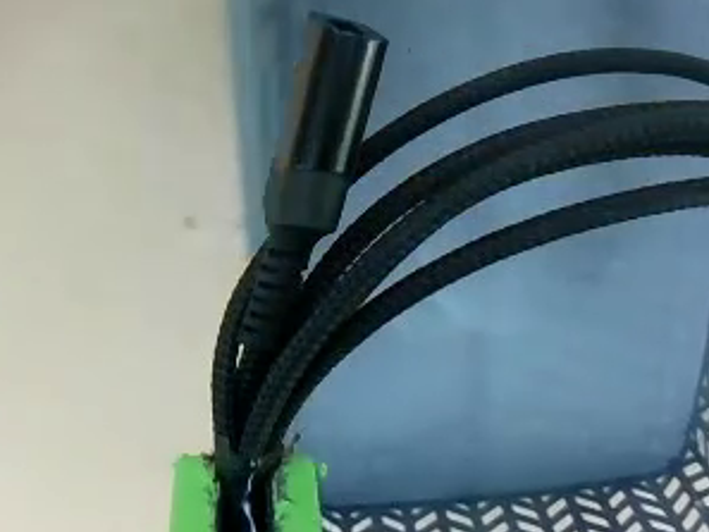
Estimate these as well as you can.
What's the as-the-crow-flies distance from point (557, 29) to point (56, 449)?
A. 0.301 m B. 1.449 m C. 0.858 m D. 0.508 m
A
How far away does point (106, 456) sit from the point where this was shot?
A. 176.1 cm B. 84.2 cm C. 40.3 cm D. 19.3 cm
C
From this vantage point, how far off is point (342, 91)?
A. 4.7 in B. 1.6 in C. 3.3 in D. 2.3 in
A
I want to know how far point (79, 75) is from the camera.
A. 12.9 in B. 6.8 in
A
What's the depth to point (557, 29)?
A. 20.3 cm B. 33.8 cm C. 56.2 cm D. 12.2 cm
B
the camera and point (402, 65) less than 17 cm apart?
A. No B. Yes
A
